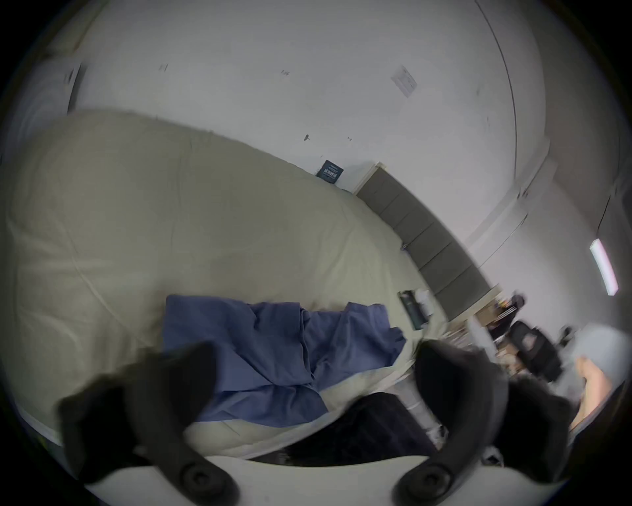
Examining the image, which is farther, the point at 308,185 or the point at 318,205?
the point at 308,185

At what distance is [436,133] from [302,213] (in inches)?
63.85

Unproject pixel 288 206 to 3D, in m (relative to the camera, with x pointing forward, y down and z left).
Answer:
(0.593, -0.153, 0.091)

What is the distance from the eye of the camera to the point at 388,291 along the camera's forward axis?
61.1 cm

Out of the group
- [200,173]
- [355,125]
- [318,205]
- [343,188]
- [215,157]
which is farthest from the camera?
[343,188]

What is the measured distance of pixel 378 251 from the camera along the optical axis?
31.34 inches

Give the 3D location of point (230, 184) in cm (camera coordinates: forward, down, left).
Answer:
(47.9, -20.0, 24.5)

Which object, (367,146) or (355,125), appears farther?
(367,146)

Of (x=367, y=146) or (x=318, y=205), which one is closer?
(x=318, y=205)

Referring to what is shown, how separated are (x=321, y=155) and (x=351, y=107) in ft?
1.298

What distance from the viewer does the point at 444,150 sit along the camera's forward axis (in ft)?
4.599

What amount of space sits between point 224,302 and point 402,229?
1.083 metres

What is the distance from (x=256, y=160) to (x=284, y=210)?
37.5 cm

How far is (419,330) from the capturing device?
571mm

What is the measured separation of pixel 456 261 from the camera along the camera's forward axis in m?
0.786

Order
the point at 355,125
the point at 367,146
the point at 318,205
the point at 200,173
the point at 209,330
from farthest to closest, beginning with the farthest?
the point at 367,146 > the point at 355,125 > the point at 318,205 > the point at 200,173 > the point at 209,330

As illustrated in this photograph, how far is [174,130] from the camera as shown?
1.689 ft

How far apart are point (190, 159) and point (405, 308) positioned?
2.879 ft

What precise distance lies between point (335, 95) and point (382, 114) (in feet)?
1.293

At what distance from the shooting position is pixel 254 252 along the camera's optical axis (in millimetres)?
365

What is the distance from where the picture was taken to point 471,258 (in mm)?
725

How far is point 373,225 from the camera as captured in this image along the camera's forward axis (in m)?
1.015

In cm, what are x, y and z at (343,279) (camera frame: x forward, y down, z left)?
(49.2, 6.9, -7.2)
